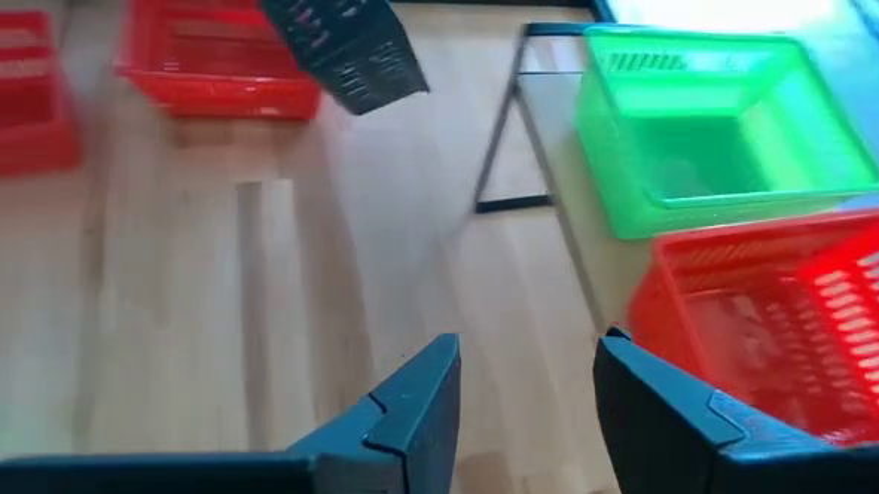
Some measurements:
Q: Fingertips to the black basket at pixel (345, 34), what's the distance?
A: Around 9.7 inches
